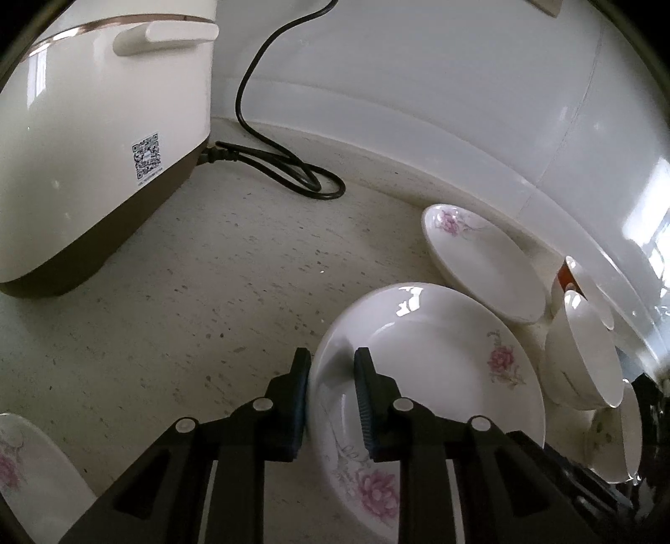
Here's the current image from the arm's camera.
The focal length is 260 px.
[request] Where in the image do you see a white floral plate, and how far from the camera (in metres)?
[reply] (436,377), 0.135 m
[request] Point to the counter, then give the depth in metres.
[reply] (210,272), 0.151 m
[request] distance camera the surface at (243,151)
(in metres) Leave out the unit.
[reply] 0.224
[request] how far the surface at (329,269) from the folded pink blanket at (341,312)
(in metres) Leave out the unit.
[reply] no folded pink blanket in this image
[request] What depth would a depth sensor at the camera report for the surface at (149,275) in metres? Leave out the unit.
[reply] 0.136
